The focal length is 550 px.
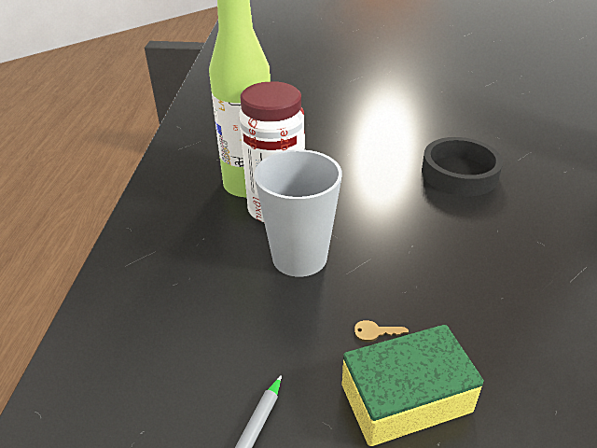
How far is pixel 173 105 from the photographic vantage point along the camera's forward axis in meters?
0.785

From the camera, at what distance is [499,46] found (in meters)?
0.955

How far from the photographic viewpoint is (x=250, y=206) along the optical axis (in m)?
0.573

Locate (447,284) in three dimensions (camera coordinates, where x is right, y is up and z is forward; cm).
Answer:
(13.9, -5.6, 50.4)

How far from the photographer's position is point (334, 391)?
418 millimetres

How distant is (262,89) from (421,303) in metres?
0.247

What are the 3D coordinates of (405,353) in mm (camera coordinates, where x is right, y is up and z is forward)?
(78, -95, 396)

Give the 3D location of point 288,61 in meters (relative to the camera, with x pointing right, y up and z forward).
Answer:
(-0.016, 0.269, 0.906)

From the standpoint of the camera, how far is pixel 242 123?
0.513 m

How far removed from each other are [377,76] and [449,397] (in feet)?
1.973

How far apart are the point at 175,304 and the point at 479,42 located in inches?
29.91

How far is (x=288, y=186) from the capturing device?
51.8cm

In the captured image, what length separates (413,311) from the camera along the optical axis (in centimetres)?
47.9

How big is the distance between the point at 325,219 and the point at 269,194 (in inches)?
2.19

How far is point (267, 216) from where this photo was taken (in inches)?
18.77

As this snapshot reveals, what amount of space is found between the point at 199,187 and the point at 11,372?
1.251 meters

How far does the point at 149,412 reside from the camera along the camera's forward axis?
1.344 ft

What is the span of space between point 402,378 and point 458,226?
0.779 feet
